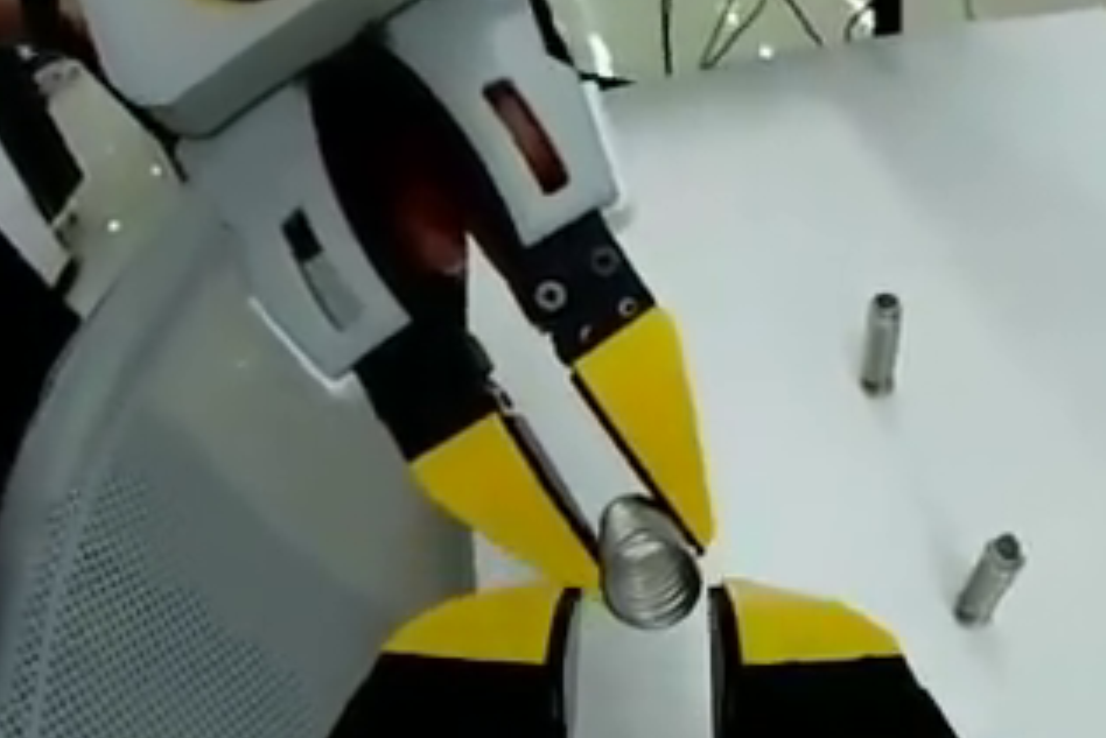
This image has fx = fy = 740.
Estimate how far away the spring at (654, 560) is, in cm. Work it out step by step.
Real span: about 1.8 cm
Edge pixels: (601, 564), (699, 557)
Span in pixels = sqrt((699 - 601)^2 + (564 - 557)^2) = 98 px
Distance = focal length * real span / span in pixels = 740 * 1.8 / 98 = 13.6 cm
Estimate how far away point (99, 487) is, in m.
0.21
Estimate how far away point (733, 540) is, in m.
0.30
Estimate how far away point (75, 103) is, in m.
3.50
